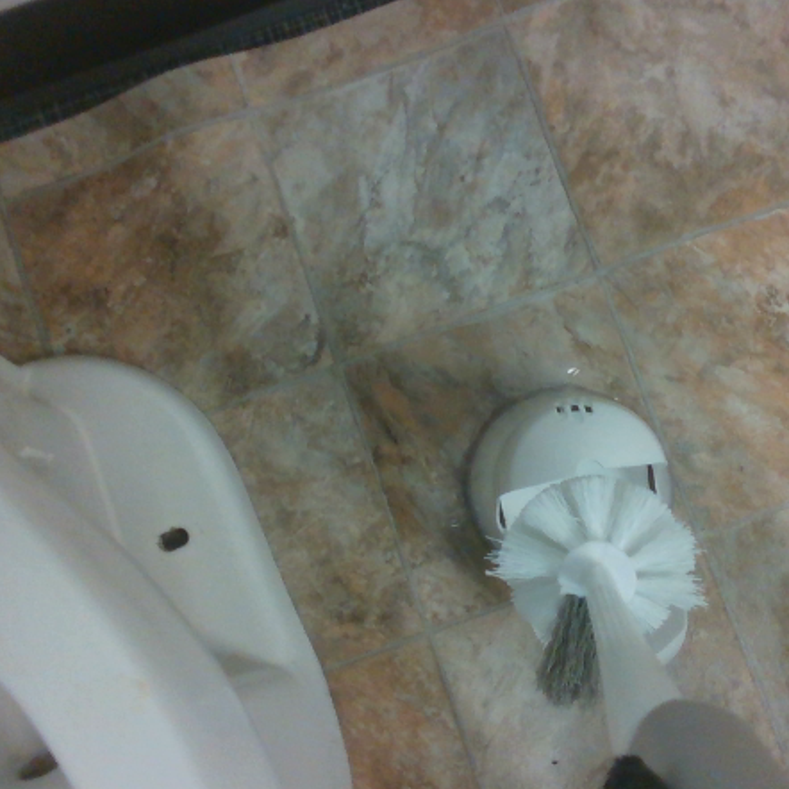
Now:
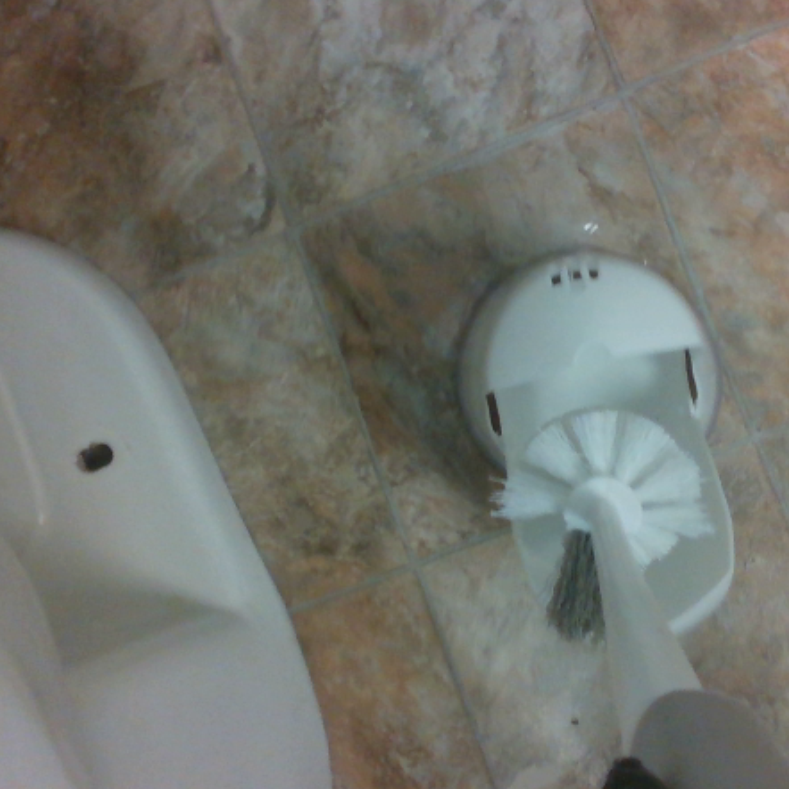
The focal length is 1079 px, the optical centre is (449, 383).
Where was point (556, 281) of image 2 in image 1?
[559, 410]
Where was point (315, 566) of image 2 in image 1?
[346, 632]
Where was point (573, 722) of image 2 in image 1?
[554, 762]
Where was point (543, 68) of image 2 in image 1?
[538, 251]
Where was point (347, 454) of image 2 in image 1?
[376, 541]
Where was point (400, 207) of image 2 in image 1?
[425, 350]
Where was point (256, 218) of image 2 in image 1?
[309, 355]
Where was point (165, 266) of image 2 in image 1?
[234, 391]
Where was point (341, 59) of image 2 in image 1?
[381, 238]
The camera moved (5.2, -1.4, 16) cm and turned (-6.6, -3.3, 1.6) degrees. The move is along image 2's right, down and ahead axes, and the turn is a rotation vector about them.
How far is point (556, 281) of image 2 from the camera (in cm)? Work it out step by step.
Match in image 1: (559, 410)
Lens distortion: small
With the camera's turn undone = (559, 410) rotated by (6.6, 3.3, -1.6) degrees = (622, 281)
Disparity in x = 622 - 556 = 66 px
Pixels from centre = 622 - 449 = 173 px
Depth = (focal length × move right - pixels from centre × move ahead) / disparity = (1079 × 5.2 - 173 × 16) / 66 = (5610.8 - 2768) / 66 = 2842.8 / 66 = 43.1 cm
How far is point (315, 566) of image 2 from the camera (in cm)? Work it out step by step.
Match in image 1: (346, 632)
Lens distortion: small
With the camera's turn undone = (346, 632) rotated by (6.6, 3.3, -1.6) degrees = (415, 505)
Disparity in x = 415 - 315 = 100 px
Pixels from centre = 415 - 449 = -34 px
Depth = (focal length × move right - pixels from centre × move ahead) / disparity = (1079 × 5.2 - (-34) × 16) / 100 = (5610.8 - (-544)) / 100 = 6154.8 / 100 = 61.5 cm
